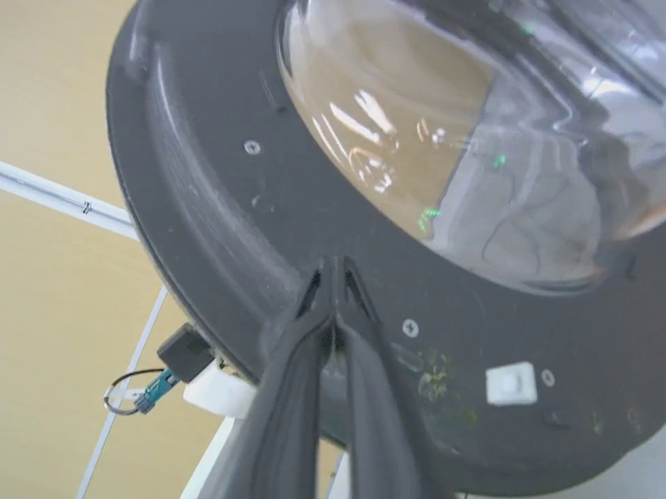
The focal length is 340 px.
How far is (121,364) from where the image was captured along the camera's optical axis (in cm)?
90.0

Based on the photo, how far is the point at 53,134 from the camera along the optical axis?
0.82 meters

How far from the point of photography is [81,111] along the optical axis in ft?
2.71

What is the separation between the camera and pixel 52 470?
0.84 meters

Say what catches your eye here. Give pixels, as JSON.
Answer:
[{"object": "bowl", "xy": [474, 138]}]

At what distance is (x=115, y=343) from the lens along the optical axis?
0.90 metres

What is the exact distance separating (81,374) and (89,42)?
0.85 m

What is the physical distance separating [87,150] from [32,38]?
0.29 m

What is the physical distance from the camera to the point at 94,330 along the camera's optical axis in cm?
88.9

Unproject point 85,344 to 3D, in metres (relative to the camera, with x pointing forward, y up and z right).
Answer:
(0.885, -0.252, -0.658)

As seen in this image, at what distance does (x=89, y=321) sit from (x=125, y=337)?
10.6cm

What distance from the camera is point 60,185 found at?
838 mm

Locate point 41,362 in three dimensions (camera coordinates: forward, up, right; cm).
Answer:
(85.9, -29.6, -76.4)

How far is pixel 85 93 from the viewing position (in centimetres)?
82.2

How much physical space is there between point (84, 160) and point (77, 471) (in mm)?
810
